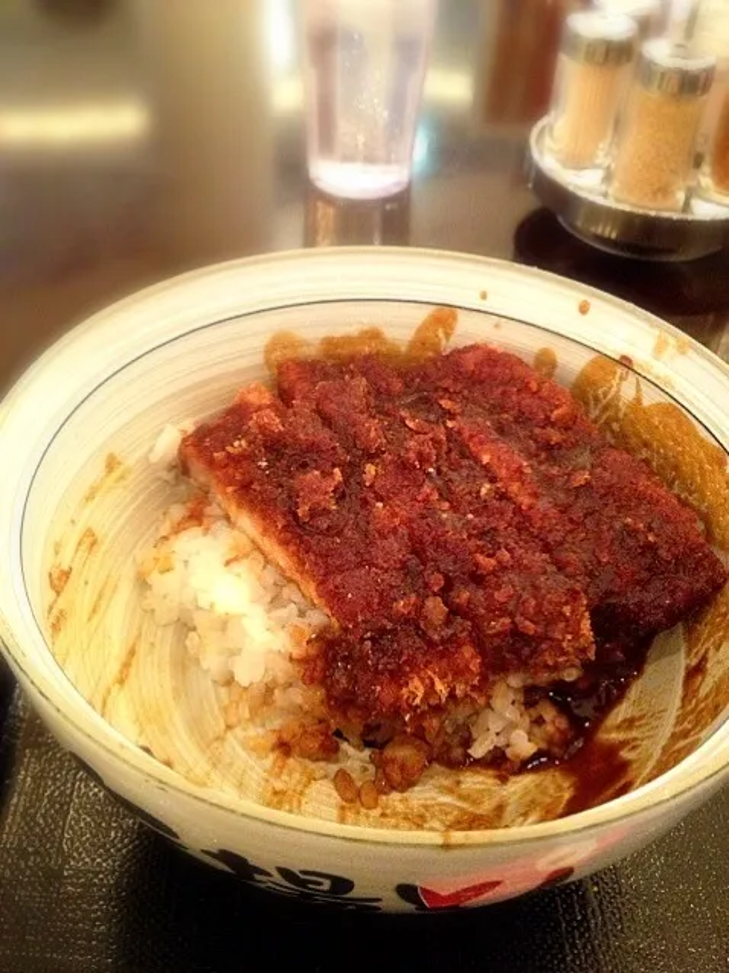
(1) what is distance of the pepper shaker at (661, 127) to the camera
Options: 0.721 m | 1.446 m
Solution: 0.721 m
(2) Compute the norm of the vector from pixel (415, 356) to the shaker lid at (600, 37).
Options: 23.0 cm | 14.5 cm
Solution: 23.0 cm
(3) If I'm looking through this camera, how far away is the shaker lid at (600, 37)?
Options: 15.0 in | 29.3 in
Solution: 29.3 in
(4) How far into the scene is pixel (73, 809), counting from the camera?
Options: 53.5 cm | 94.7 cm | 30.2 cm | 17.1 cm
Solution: 53.5 cm
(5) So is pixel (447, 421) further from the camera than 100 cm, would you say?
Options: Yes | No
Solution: No
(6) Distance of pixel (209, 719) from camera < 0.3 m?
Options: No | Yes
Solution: No
